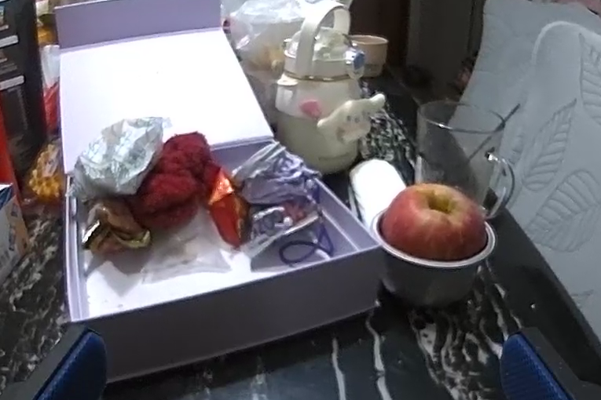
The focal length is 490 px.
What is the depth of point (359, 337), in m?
0.337
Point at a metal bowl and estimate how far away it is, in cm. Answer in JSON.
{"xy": [425, 284], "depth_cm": 34.0}
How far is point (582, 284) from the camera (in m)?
0.456
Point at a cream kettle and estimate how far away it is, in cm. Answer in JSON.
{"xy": [324, 114], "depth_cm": 50.8}
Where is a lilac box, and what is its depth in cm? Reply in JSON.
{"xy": [159, 54], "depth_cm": 56.7}
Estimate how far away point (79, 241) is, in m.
0.405
